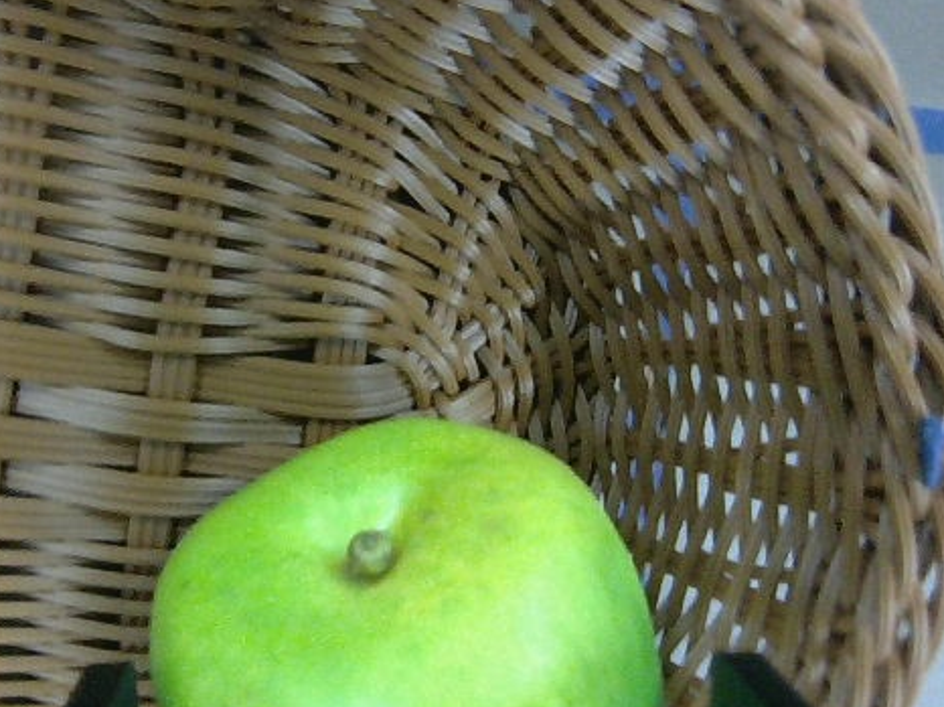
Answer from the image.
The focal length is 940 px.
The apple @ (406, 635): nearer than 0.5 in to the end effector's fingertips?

No

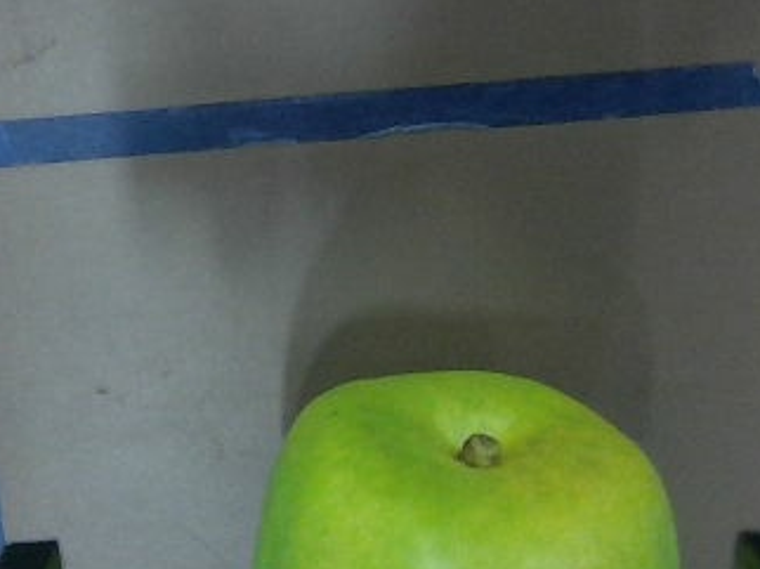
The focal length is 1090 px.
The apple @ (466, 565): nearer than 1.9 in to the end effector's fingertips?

Yes

